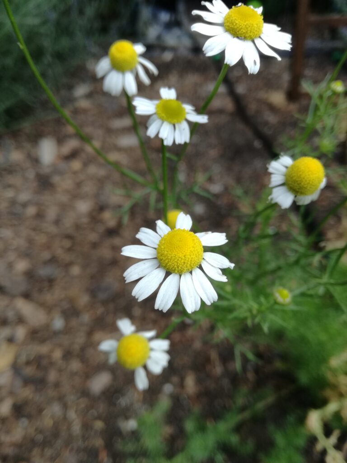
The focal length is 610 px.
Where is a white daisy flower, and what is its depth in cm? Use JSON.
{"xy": [177, 264], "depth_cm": 11.4}
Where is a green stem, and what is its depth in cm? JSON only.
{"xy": [196, 124], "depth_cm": 13.6}
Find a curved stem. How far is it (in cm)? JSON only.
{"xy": [140, 140], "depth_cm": 15.1}
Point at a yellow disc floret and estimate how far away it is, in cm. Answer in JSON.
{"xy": [179, 251], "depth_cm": 11.3}
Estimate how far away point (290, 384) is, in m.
0.179
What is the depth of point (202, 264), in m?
0.117
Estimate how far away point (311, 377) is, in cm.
17.1
